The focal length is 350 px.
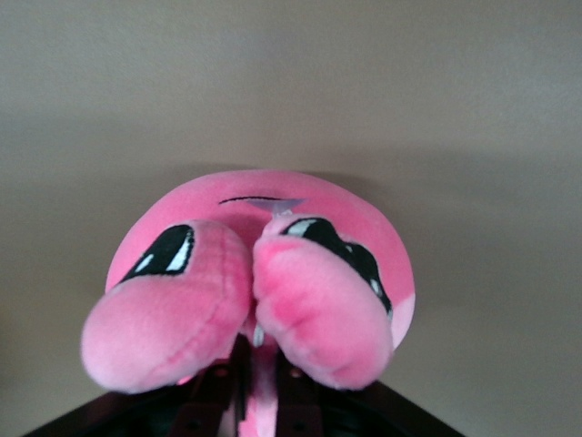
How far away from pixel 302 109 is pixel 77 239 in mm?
209

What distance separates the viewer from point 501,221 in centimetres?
26.9

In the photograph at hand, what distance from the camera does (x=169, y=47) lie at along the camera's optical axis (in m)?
0.238

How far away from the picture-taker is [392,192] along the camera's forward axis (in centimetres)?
26.5

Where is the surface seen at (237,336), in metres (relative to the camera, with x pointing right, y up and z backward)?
(-0.022, -0.047, -0.141)

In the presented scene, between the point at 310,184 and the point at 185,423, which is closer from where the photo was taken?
the point at 185,423

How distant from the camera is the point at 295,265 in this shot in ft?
0.365

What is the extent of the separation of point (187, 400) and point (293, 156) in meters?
0.186

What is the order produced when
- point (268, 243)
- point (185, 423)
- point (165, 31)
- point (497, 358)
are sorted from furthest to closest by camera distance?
point (497, 358) → point (165, 31) → point (268, 243) → point (185, 423)

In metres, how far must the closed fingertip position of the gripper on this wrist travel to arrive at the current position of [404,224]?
0.156

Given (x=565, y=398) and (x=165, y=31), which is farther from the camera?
(x=565, y=398)

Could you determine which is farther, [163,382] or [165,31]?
[165,31]

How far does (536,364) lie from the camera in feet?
1.014

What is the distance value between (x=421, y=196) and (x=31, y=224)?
31.0 centimetres

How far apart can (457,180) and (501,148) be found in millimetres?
37

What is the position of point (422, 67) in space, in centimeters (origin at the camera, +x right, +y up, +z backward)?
(8.8, 10.3, -23.7)

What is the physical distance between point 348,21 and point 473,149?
12.5 cm

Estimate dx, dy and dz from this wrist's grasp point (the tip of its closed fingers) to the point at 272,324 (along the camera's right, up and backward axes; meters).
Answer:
(0.004, 0.028, 0.057)

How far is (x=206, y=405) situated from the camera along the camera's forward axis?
0.096 meters

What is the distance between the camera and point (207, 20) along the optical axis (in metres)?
0.232

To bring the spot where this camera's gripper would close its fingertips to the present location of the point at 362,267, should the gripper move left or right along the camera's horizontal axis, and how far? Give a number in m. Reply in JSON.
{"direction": "right", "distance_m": 0.034}

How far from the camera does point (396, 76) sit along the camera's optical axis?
23.9 cm

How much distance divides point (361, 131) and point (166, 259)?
18.3cm

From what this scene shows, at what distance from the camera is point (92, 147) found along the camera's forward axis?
261mm

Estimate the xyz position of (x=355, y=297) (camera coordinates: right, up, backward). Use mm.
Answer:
(18, -23, -105)

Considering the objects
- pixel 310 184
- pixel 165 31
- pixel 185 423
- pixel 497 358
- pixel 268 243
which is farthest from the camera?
pixel 497 358

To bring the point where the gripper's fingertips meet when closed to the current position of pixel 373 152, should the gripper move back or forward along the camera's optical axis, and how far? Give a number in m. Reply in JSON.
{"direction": "forward", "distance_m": 0.092}
